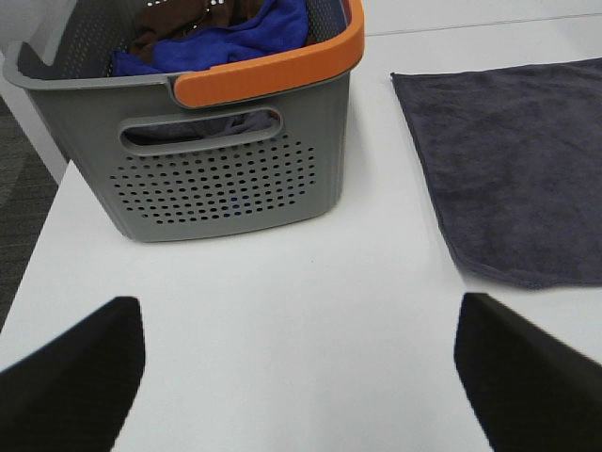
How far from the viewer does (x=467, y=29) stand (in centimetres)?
68.9

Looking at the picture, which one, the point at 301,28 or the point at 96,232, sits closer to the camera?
the point at 96,232

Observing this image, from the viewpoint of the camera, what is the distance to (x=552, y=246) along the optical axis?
426 mm

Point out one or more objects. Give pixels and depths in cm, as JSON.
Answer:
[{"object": "blue cloth", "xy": [240, 39], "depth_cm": 59.4}]

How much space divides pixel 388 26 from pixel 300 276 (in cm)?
46.3

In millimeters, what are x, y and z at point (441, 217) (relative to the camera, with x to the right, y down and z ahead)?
(139, 12, 456)

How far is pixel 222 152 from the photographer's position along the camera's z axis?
1.202 ft

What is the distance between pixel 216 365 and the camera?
372mm

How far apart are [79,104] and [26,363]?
0.904 feet

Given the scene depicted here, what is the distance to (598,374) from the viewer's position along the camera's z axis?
0.265ft

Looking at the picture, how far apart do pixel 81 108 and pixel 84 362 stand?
27.7cm

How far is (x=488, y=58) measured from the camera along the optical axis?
2.086 ft

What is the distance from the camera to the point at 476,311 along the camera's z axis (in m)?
0.109

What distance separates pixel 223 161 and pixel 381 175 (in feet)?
0.647

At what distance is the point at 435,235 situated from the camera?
1.453 feet

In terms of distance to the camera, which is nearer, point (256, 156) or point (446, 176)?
point (256, 156)

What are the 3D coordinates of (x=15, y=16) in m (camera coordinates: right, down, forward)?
(-0.317, -0.211, 0.522)

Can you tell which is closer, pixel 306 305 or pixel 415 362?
pixel 415 362
